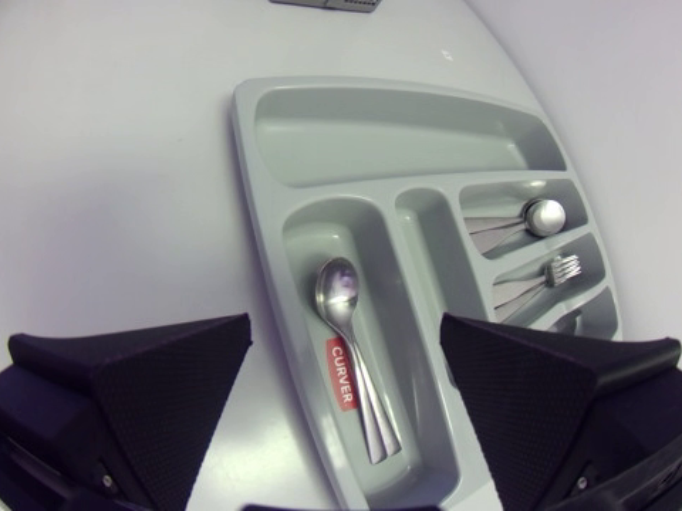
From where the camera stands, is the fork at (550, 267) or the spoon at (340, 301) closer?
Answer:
the spoon
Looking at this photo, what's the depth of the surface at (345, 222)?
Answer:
7.5 in
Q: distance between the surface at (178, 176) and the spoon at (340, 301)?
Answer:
4.8 in
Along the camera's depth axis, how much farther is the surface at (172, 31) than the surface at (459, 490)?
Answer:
2.0 in
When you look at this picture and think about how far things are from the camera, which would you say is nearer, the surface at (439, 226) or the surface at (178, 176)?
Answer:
the surface at (178, 176)
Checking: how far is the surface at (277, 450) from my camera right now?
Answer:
6.0 in
